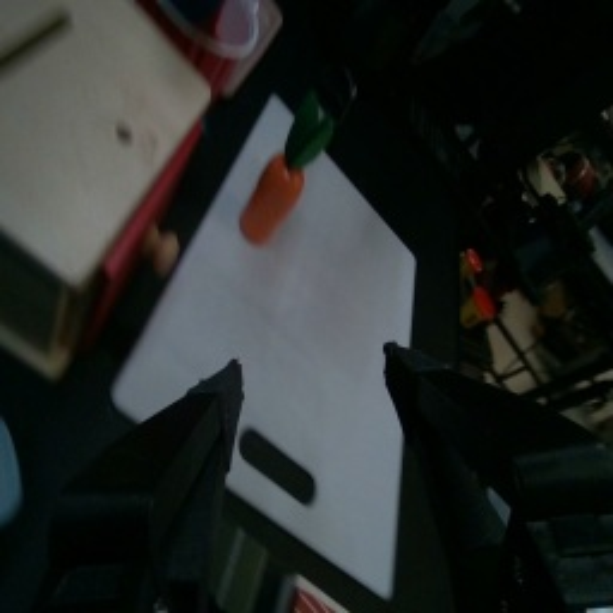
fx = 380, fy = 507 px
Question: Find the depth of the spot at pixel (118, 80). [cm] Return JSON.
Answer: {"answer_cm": 20.6}

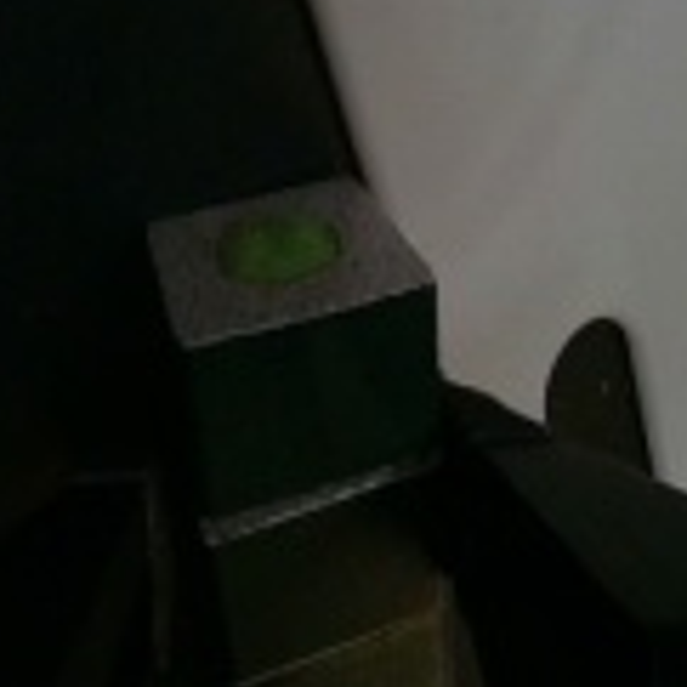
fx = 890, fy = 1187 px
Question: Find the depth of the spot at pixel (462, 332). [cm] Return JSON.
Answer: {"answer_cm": 16.9}

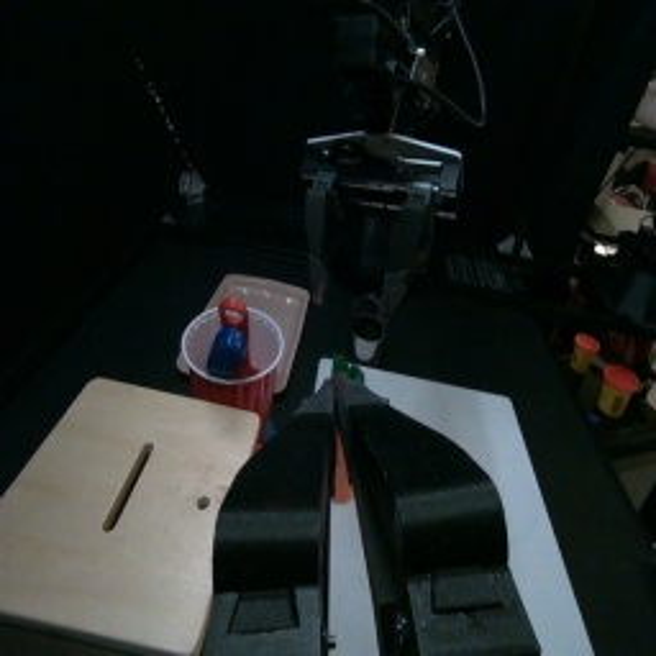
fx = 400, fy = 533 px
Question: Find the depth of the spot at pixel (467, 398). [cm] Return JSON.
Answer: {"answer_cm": 50.9}

